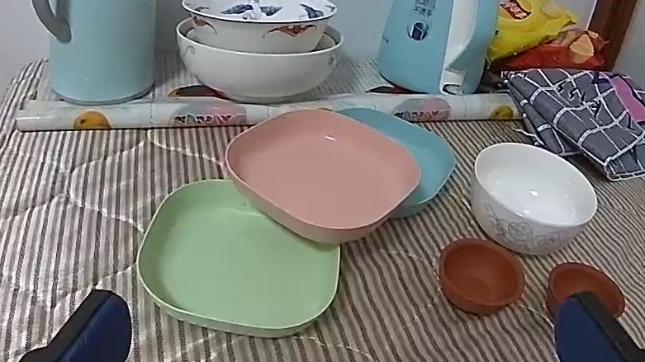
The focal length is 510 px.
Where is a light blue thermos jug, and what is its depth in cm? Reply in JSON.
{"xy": [97, 21], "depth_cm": 46.7}
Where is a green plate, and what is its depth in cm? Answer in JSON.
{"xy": [217, 263], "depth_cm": 36.6}
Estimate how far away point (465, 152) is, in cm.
57.2
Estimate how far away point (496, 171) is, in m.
0.478
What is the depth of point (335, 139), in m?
0.460
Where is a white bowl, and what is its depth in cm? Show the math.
Position in the image: (249, 77)
Edges: (181, 58), (333, 68)
Apparent size = sqrt((333 - 181)^2 + (68 - 58)^2) = 152 px
True size ≈ 16.6 cm
Distance from the camera = focal length * true size / apparent size = 510 * 16.6 / 152 = 55.7 cm
